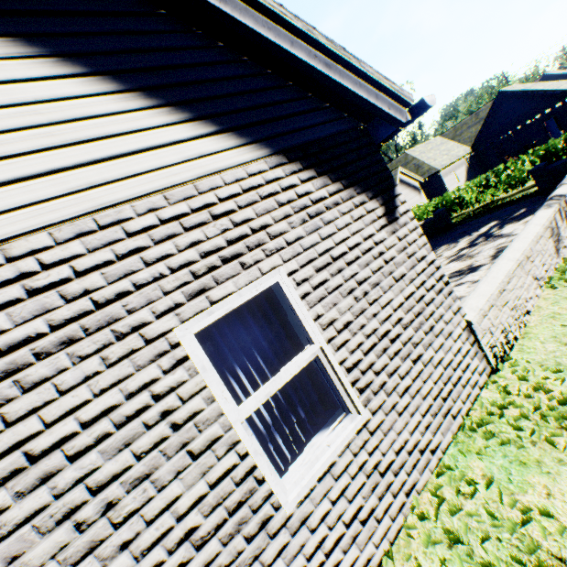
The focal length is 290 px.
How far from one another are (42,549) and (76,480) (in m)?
0.32

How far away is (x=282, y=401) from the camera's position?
267 centimetres

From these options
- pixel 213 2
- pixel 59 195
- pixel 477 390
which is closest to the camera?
pixel 59 195

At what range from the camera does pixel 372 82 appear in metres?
3.05

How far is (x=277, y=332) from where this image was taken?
2.83 metres

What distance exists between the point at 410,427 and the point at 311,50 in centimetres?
376

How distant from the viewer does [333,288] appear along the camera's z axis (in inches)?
111

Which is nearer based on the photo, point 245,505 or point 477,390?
point 245,505

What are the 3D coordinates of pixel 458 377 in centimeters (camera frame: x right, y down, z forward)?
(205, 111, 343)

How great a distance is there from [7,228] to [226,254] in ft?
4.37

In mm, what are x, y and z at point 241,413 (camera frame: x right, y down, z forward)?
(-308, 953, 2144)

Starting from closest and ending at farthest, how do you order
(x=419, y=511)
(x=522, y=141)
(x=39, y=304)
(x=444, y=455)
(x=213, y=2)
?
(x=39, y=304) < (x=213, y=2) < (x=419, y=511) < (x=444, y=455) < (x=522, y=141)

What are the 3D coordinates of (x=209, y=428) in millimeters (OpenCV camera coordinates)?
(-513, 1003, 2027)

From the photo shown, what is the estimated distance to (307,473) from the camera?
2343 mm

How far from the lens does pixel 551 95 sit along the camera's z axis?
101 feet

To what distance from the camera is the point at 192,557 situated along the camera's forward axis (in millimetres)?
1827

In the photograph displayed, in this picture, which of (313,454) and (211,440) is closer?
(211,440)

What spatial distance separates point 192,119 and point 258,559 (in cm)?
335

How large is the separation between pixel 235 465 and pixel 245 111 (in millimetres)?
2975

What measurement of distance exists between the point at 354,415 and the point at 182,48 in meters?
3.60

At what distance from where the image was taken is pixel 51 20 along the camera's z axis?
2089 millimetres

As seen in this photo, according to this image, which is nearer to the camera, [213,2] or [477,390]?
[213,2]

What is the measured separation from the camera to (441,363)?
11.0 feet
